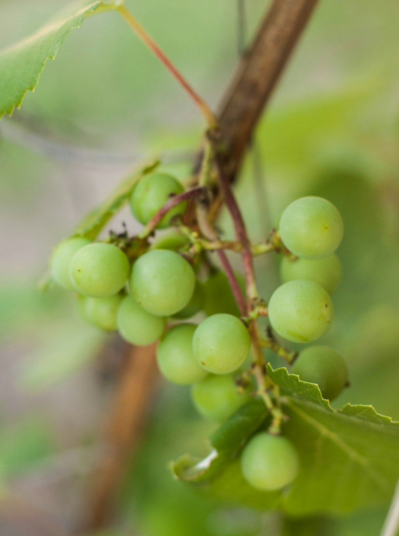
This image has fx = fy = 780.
**Is the separation between the grape stem near <168, 66> and the camera under 10 cm?**
no

**Is the separation between point <288, 29> and the camera under 50 cm?**
yes

**Is the separation between the green grape near <311, 228> and the camera under 7 cm?**
no

**Is the separation between point <226, 301> and the camera under 30 cm?**
yes

